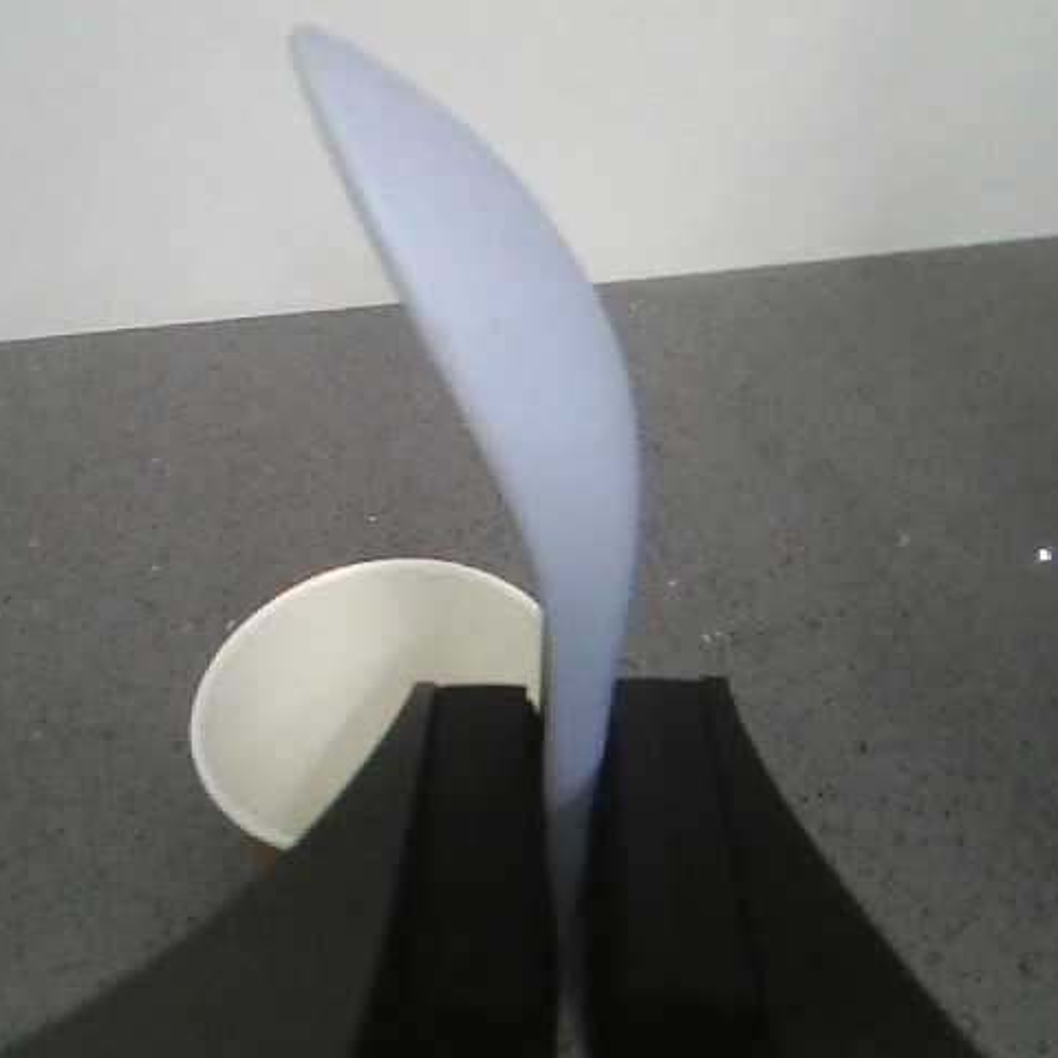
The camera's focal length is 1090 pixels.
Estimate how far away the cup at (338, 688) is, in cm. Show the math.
Real span ≈ 8.7 cm
Opposite edges: (197, 770), (514, 588)
Span in pixels = sqrt((514 - 197)^2 + (770 - 588)^2) = 366 px
Depth = focal length * real span / span in pixels = 1090 * 8.7 / 366 = 25.9 cm
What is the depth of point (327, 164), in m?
0.60
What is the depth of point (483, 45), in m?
0.58
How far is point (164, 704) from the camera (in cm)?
41.5
